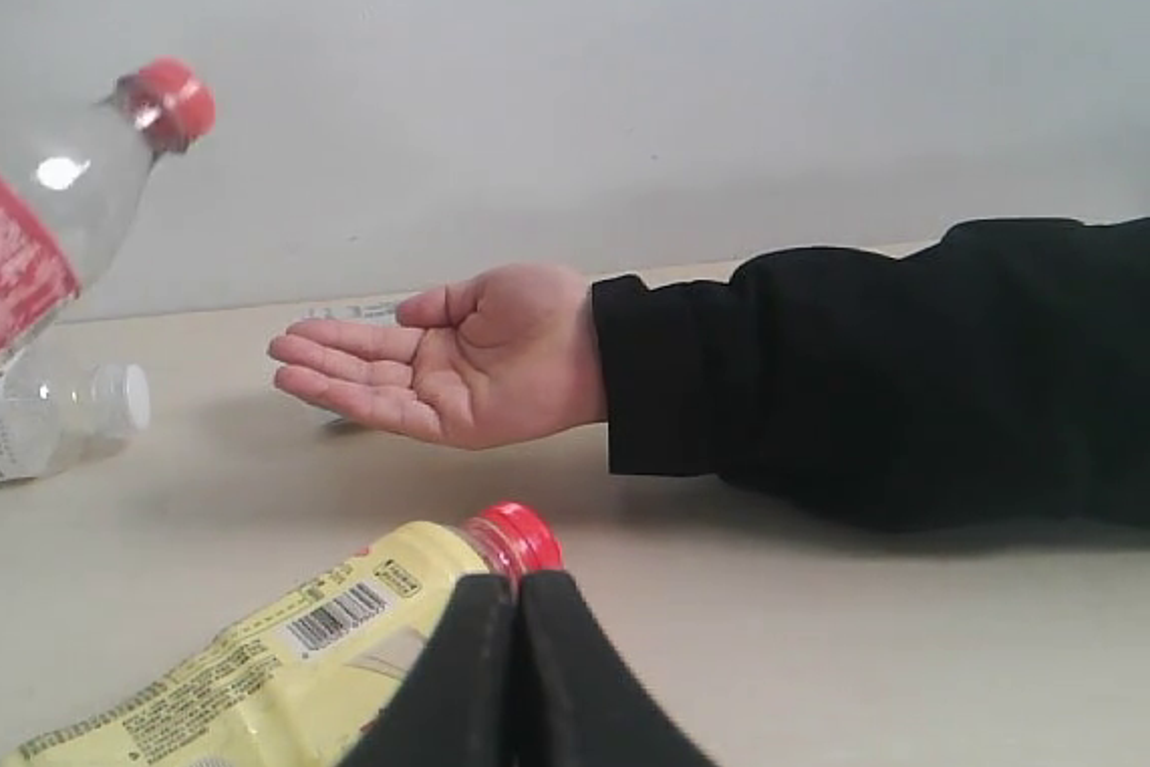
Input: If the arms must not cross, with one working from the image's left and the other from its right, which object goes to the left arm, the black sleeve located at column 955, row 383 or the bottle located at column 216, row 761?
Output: The bottle.
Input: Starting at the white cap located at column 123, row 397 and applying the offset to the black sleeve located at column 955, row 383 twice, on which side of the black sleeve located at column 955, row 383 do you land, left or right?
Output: Right.
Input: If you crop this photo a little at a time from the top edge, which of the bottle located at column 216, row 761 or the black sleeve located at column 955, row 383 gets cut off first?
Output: The black sleeve.
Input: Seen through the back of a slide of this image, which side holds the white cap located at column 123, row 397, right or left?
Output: Right.
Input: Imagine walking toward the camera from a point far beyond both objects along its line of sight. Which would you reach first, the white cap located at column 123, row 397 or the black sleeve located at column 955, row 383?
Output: The white cap.
